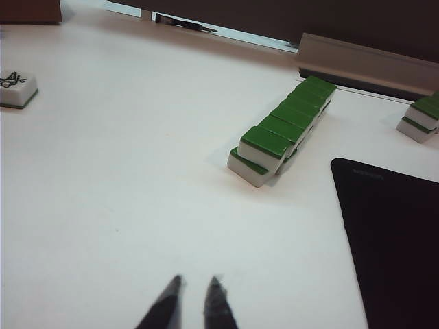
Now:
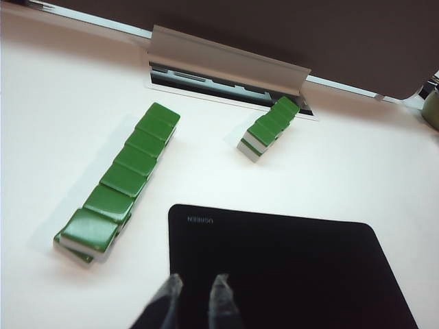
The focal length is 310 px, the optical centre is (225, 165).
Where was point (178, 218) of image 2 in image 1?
[342, 169]
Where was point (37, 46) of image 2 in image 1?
[209, 51]
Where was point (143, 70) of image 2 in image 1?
[292, 70]
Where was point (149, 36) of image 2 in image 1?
[297, 51]
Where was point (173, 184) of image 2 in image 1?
[332, 145]
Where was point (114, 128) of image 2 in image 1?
[271, 101]
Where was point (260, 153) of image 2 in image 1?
[428, 130]
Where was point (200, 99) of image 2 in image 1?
[351, 92]
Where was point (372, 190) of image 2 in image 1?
out of view
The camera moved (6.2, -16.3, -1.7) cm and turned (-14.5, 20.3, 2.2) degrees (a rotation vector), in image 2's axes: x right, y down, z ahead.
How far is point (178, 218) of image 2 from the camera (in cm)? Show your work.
Same point in image 1: (342, 169)
Lens distortion: small
Without the rotation = (342, 169) rotated by (14.5, -20.3, -2.2) degrees = (227, 88)
Parallax in y = 88 − 218 = -130 px
Pixels from centre = 88 − 165 = -77 px
Depth = (focal length × move down − pixels from centre × move ahead) / parallax = (310 × (-16.3) − (-77) × (-1.7)) / (-130) = (-5053 − 130.9) / (-130) = -5183.9 / (-130) = 39.9 cm
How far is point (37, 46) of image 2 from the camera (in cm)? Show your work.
Same point in image 1: (209, 51)
Lens distortion: small
Without the rotation = (209, 51) rotated by (14.5, -20.3, -2.2) degrees = (72, -65)
Parallax in y = -65 − 46 = -111 px
Pixels from centre = -65 − 165 = -230 px
Depth = (focal length × move down − pixels from centre × move ahead) / parallax = (310 × (-16.3) − (-230) × (-1.7)) / (-111) = (-5053 − 391) / (-111) = -5444 / (-111) = 49.0 cm
